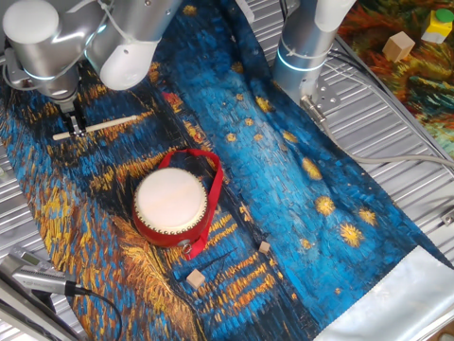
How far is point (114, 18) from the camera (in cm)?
73.7
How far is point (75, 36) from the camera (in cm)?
77.5
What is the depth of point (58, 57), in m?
0.811
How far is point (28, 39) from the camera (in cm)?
74.4
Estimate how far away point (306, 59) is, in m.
1.048
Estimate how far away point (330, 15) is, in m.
0.920
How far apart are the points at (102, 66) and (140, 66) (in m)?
0.067
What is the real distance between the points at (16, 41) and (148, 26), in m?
0.235
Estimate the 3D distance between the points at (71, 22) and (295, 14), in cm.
50.7
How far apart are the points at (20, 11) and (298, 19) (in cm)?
59.0
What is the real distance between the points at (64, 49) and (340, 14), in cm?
58.4
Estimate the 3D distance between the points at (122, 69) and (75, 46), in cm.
10.4
